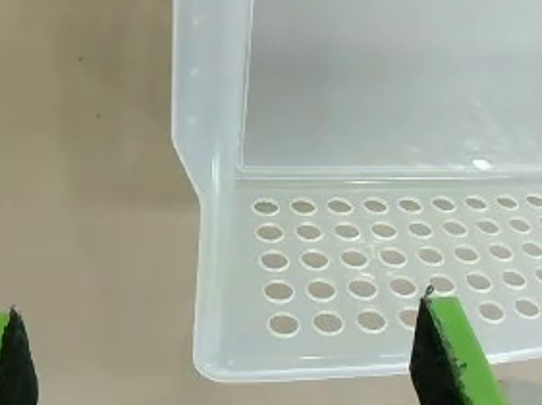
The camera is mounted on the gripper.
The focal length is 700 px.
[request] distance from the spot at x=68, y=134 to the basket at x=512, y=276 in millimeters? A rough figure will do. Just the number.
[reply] 145
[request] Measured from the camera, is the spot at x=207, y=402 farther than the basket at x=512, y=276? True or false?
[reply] True.
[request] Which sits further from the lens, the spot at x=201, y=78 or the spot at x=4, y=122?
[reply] spot at x=4, y=122
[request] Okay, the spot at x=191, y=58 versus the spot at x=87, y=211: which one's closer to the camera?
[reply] spot at x=191, y=58
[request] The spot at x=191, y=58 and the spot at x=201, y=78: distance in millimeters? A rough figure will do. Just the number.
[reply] 5
